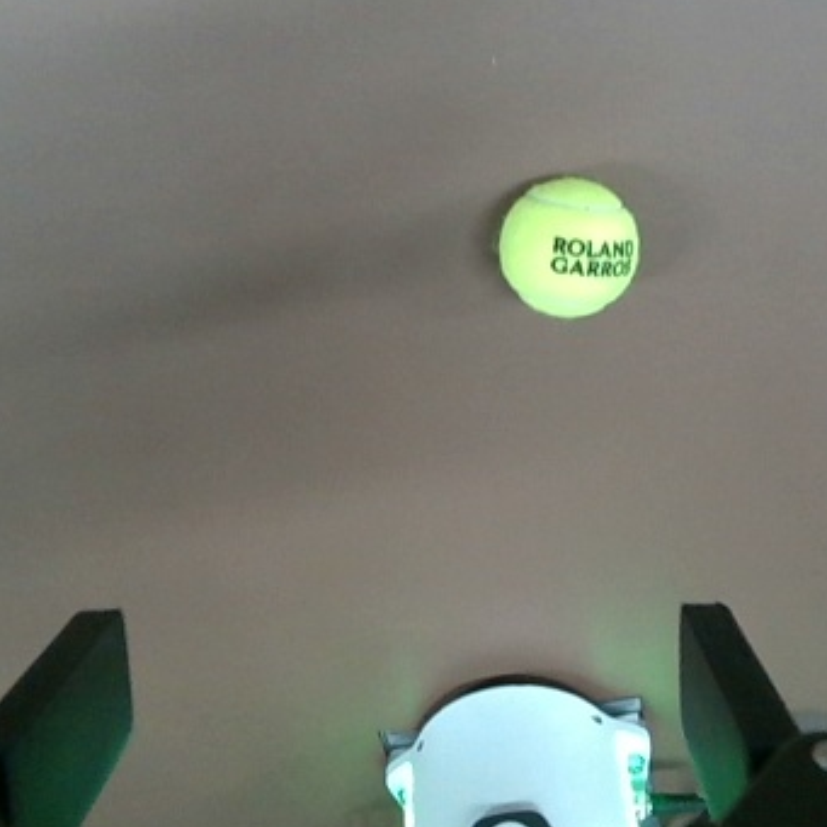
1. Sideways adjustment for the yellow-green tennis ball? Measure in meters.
Right 0.060 metres
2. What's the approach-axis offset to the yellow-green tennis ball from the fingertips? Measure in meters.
Approximately 0.278 metres
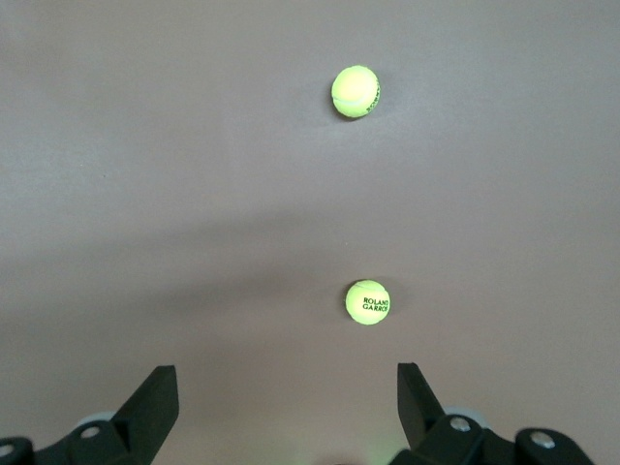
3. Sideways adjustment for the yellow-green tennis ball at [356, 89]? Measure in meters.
Right 0.073 metres
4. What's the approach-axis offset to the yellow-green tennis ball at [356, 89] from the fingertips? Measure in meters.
Approximately 0.363 metres
